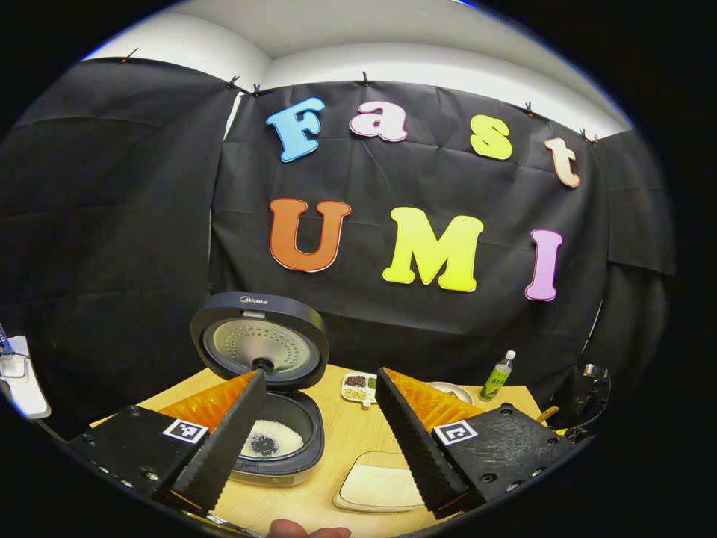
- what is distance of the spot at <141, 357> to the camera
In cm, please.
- approx. 55.1 cm
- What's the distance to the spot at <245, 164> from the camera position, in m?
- approx. 0.834 m
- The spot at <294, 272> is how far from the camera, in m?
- approx. 0.855 m
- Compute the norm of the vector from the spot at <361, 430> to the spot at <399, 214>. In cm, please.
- approx. 73.4 cm
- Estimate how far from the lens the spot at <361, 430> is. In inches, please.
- approx. 17.1 in
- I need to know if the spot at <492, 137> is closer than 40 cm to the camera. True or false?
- false
